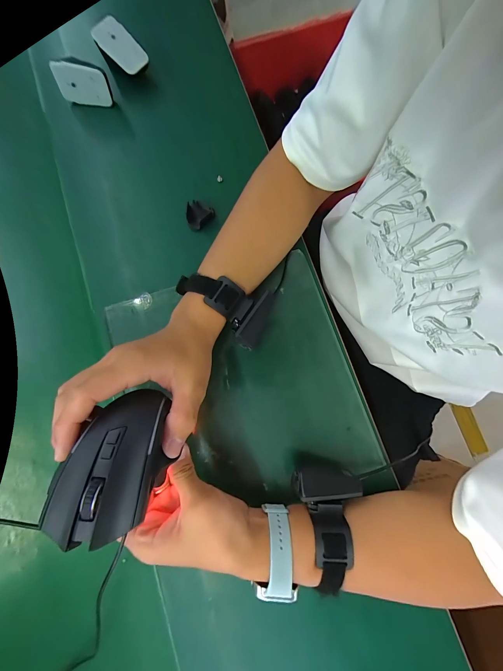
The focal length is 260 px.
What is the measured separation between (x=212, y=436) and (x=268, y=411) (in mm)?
82

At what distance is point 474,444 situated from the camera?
3.334 feet

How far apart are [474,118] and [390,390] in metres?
0.409

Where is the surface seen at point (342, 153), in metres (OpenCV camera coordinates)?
(0.088, -0.175, 0.249)

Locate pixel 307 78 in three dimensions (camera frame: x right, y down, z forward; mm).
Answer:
(157, -716, 721)

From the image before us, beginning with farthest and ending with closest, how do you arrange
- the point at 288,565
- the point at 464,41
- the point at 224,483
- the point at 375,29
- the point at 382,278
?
the point at 382,278, the point at 224,483, the point at 288,565, the point at 375,29, the point at 464,41

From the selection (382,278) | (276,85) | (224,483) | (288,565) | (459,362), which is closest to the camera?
(288,565)

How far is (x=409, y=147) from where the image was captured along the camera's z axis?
210 millimetres

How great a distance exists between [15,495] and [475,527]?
493 millimetres

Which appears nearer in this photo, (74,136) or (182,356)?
(182,356)

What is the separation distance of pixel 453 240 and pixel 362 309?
14.0cm

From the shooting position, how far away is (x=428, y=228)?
0.245 metres

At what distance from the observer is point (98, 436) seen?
17.5 cm

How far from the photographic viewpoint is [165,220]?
44.4 cm

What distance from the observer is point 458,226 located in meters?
0.233

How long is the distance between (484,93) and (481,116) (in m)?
0.012

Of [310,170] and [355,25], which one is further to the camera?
[310,170]

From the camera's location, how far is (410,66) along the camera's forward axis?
0.602 ft

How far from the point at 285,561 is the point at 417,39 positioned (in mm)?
413

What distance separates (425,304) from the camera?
28.2 centimetres

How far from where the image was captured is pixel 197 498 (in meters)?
0.219

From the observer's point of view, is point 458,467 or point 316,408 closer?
point 316,408

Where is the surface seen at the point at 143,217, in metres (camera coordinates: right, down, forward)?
(-0.179, -0.196, 0.428)
